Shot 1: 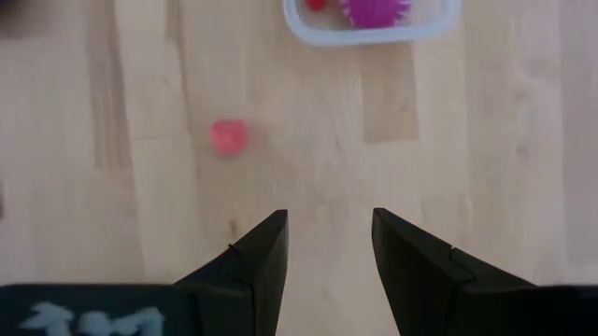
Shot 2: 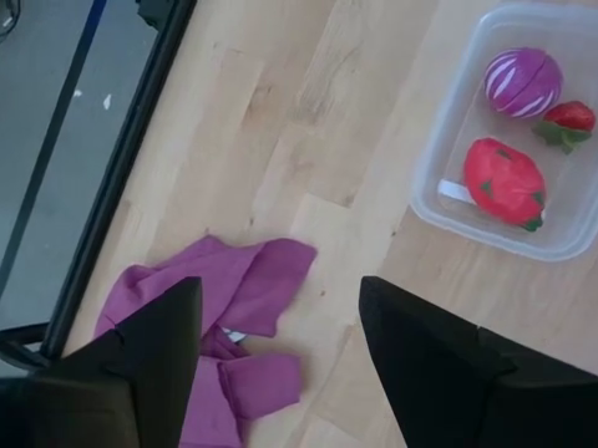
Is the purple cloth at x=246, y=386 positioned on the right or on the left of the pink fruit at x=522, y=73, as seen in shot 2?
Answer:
Left.
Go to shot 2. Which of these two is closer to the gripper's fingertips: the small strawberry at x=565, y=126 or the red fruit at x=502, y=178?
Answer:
The red fruit.
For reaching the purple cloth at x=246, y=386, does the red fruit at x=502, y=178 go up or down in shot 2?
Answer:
Down.
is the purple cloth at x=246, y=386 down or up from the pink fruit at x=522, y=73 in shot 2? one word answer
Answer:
Down.
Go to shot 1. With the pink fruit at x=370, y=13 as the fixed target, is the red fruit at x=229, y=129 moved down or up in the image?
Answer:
Up.
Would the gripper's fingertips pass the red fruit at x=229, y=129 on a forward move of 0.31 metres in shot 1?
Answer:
Yes.
